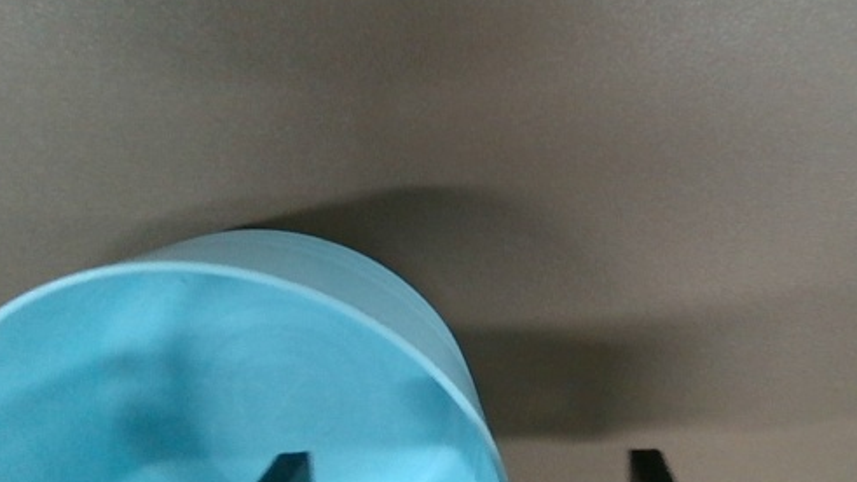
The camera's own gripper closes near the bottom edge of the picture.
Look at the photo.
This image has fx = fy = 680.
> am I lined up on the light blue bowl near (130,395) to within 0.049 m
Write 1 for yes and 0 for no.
0
